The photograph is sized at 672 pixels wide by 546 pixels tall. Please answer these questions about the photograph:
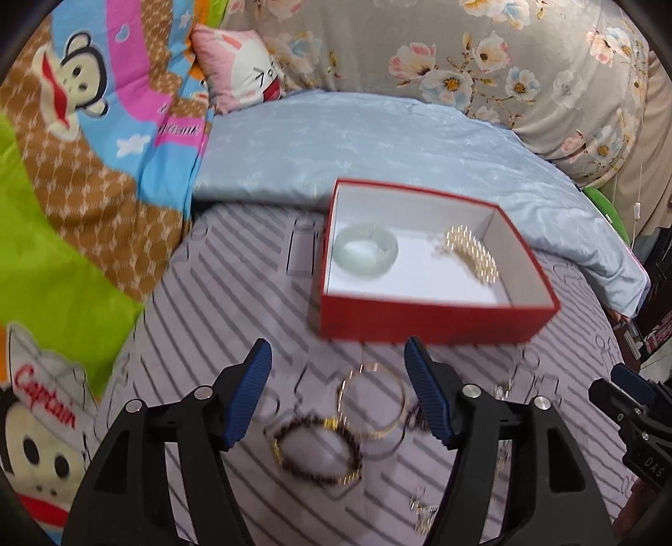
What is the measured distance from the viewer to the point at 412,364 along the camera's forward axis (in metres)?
0.100

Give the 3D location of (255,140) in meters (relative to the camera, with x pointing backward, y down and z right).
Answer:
(-0.445, -0.261, -0.158)

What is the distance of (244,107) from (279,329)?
762 mm

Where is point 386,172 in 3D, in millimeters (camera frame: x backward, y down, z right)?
(-386, -160, 80)

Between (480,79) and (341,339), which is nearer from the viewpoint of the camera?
(341,339)

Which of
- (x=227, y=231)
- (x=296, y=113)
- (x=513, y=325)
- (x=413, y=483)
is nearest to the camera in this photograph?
(x=413, y=483)

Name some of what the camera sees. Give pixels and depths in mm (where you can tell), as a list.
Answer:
- cartoon blanket (84,147)
- gold hoop (371,403)
- pale green bangle (366,251)
- light blue quilt (336,138): 476 mm
- dark beaded bracelet (317,451)
- red box (432,321): 189 mm

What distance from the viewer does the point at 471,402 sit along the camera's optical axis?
0.210ft

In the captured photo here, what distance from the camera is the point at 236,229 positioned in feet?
1.023

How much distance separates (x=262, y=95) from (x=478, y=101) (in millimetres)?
851

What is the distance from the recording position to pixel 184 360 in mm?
185

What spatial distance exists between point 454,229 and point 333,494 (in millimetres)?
304

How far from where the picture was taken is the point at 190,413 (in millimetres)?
59

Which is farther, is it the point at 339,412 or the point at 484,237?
the point at 484,237

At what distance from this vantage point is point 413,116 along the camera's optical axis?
0.747 m

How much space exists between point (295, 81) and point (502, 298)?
41.40 inches

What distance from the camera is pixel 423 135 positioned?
0.597 meters

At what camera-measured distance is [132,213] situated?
0.275m
